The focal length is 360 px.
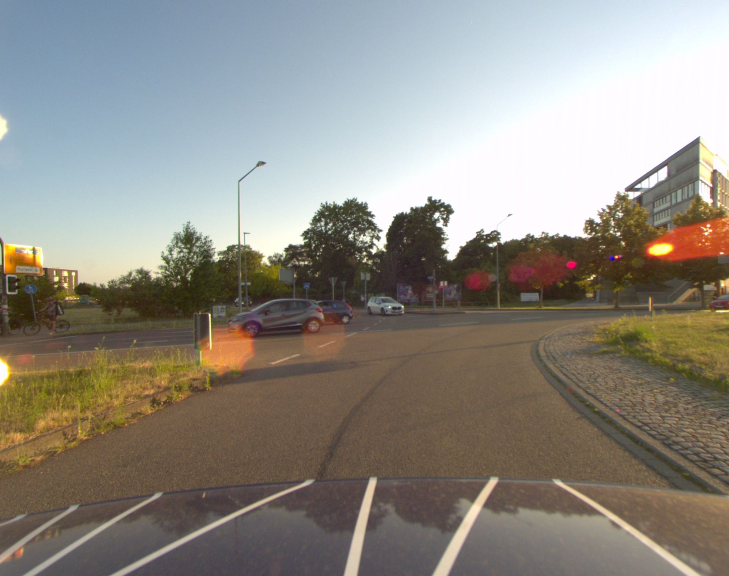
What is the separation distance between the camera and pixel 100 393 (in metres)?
5.47

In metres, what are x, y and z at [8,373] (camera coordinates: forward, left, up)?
(8.90, 8.66, -2.09)

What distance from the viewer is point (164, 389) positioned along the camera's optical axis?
6.03 metres

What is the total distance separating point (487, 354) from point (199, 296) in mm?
26390

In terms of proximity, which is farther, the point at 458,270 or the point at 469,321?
the point at 458,270

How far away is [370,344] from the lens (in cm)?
1215

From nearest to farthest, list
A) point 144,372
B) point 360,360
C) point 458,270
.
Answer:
point 144,372
point 360,360
point 458,270

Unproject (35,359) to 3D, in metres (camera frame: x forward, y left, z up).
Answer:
(11.15, 10.05, -2.19)

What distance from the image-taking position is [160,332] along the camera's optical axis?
19.7m

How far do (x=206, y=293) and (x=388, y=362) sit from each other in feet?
82.9

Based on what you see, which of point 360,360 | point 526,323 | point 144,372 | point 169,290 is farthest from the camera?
point 169,290

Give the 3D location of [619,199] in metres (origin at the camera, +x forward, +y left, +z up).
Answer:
(40.62, -29.29, 10.06)

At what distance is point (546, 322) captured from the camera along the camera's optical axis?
1854cm

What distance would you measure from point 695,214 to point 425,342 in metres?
44.9

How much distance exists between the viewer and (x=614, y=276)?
128ft

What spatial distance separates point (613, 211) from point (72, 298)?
78646mm

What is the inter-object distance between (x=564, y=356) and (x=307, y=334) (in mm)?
10895

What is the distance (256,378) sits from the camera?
24.6 ft

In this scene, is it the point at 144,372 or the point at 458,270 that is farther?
the point at 458,270

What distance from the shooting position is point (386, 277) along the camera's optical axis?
52.1 meters

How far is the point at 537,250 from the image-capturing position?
136 ft

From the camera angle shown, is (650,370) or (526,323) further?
(526,323)

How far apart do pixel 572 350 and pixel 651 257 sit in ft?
120
